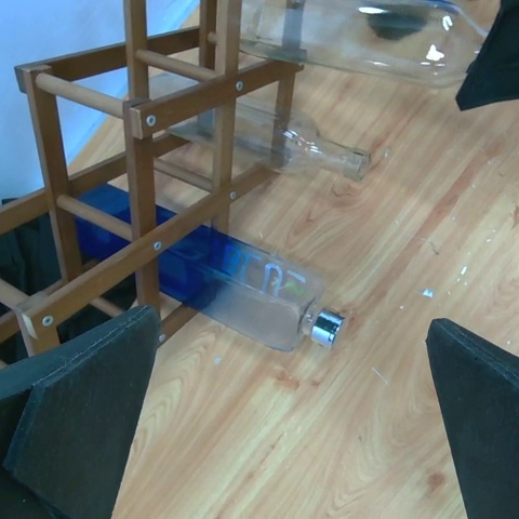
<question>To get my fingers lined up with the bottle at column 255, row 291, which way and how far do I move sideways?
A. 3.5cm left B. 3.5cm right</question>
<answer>A</answer>
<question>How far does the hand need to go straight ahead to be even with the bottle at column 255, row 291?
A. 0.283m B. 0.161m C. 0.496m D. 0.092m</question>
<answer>B</answer>
